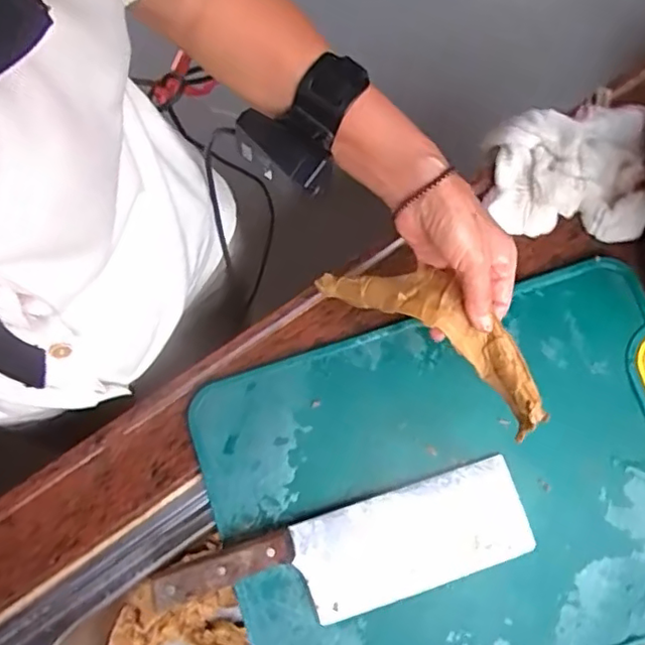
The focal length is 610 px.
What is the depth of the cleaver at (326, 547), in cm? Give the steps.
Opposite edges: (155, 608), (515, 484)
Physical size ≈ 29.7 cm
Apparent size = sqrt((515 - 155)^2 + (608 - 484)^2) = 381 px
Distance from the camera = focal length * physical size / apparent size = 610 * 29.7 / 381 = 47.6 cm
